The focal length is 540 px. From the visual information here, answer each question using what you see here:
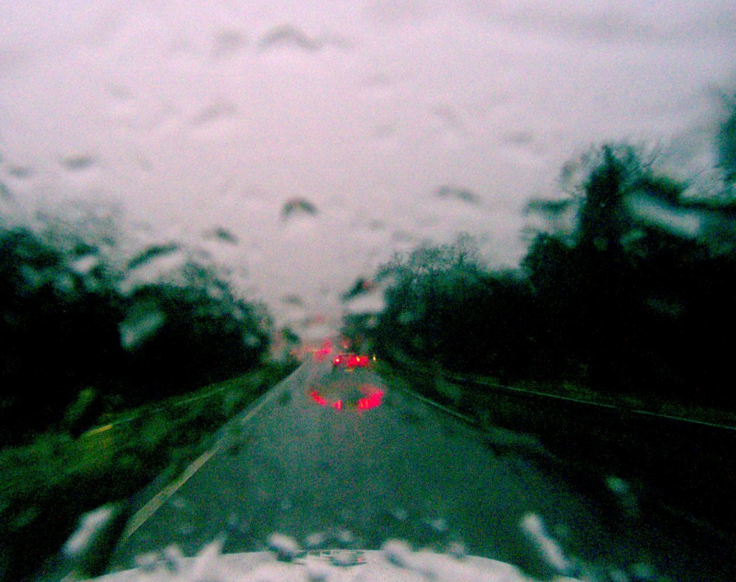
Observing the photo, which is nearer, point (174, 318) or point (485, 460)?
point (485, 460)

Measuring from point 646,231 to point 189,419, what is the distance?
16187mm

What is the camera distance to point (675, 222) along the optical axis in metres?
19.3

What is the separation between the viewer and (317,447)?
8.17 metres

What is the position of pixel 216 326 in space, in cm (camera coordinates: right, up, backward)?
(-1148, -260, -3950)

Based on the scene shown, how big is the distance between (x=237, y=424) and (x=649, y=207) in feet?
53.3

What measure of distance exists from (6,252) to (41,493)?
1120 centimetres

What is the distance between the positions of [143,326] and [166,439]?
16851 millimetres

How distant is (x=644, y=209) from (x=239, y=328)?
3708 cm

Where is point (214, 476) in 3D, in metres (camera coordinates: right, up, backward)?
(-1.94, -2.30, -6.42)

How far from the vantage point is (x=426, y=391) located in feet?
63.5

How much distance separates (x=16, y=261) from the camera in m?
14.3

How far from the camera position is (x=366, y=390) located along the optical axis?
94.5 ft

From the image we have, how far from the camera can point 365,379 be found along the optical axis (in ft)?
95.0

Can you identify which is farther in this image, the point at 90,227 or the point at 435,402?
the point at 90,227

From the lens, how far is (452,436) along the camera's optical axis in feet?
31.0

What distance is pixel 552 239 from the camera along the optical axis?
3152cm

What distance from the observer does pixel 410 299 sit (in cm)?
6785

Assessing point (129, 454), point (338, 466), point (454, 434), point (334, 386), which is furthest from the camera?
point (334, 386)

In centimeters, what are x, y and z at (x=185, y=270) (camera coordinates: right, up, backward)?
(-1266, 139, -3634)

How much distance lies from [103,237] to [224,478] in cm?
1776

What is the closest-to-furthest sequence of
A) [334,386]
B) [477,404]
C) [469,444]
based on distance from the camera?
[469,444] < [477,404] < [334,386]

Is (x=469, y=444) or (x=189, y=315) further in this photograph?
(x=189, y=315)
